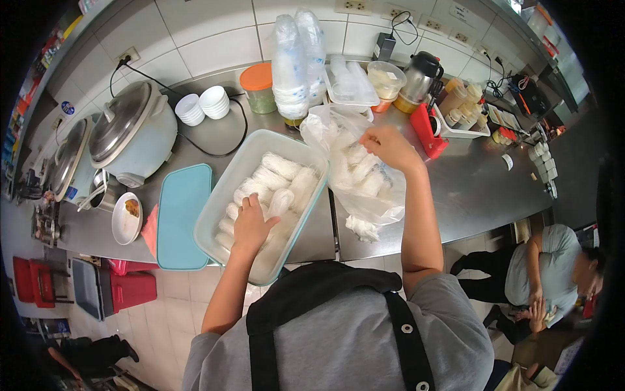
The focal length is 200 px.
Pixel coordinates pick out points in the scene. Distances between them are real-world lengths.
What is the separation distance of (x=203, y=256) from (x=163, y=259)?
0.172 m

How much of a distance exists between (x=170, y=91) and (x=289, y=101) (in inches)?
20.15

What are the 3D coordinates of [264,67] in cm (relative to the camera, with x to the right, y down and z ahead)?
(-14.5, -47.0, 56.6)

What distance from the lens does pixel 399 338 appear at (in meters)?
0.157

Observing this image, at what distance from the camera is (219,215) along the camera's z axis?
0.507 meters

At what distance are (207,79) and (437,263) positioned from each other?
941 mm

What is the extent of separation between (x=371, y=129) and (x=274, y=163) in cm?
32.0

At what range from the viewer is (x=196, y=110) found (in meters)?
0.611

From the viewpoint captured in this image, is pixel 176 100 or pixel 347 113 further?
pixel 176 100

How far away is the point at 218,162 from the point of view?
658 millimetres

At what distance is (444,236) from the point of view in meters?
0.600

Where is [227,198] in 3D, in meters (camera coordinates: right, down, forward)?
(-0.216, -0.014, 0.519)

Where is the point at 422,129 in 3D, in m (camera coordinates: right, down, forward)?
(0.440, -0.280, 0.635)

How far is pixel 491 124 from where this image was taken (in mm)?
635

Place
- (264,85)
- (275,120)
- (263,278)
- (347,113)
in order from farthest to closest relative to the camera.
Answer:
(275,120), (264,85), (347,113), (263,278)

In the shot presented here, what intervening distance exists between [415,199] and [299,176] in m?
0.325

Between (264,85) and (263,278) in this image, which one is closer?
(263,278)

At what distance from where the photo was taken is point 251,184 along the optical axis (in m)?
0.566

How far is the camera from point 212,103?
607 mm

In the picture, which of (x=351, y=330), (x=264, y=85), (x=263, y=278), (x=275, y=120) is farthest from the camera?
(x=275, y=120)

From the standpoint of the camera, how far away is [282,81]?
17.24 inches

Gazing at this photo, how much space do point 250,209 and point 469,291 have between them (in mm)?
1431

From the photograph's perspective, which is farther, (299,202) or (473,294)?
(473,294)
